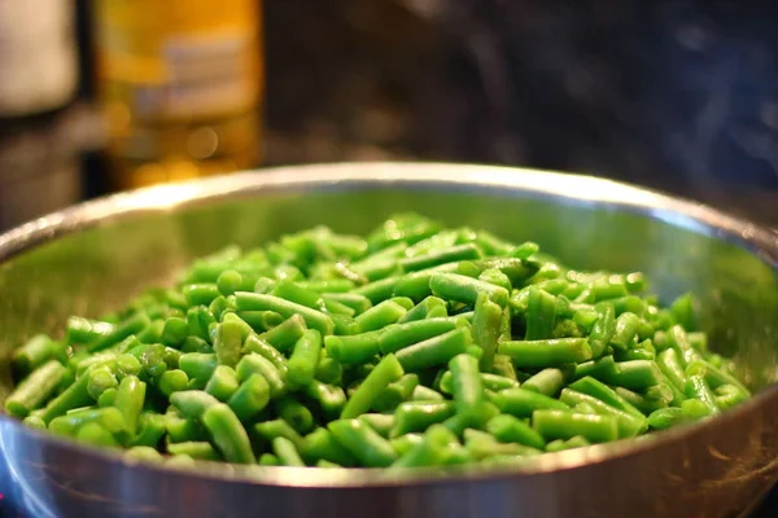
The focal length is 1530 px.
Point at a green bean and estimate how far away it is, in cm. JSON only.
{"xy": [284, 310], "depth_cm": 53.2}
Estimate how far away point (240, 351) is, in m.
0.515
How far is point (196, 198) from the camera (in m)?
0.686
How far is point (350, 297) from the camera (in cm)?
55.6
